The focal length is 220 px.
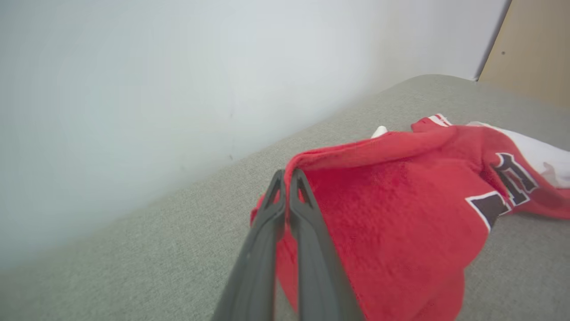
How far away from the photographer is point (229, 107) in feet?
1.287

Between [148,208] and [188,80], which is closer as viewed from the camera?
[148,208]

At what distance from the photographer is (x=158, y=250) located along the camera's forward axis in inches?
7.69

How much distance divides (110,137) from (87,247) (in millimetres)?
175

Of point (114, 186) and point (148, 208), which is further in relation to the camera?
point (114, 186)

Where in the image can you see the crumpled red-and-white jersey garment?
(401,213)

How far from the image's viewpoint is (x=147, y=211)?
0.242 meters

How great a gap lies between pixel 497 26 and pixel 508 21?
0.135 ft

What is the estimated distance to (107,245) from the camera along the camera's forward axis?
206 millimetres

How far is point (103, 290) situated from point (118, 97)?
0.251 meters

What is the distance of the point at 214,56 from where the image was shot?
33.7 centimetres

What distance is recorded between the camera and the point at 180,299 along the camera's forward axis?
0.159 m

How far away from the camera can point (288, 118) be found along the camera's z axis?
1.578ft

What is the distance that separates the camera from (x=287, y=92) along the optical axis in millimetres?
445

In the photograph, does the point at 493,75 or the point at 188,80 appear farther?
the point at 493,75

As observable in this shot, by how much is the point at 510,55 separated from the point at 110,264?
1.333 meters

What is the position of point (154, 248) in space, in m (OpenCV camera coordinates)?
(-0.124, 0.074, 0.197)

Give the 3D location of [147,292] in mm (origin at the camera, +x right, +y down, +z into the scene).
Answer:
(-111, 97, 165)
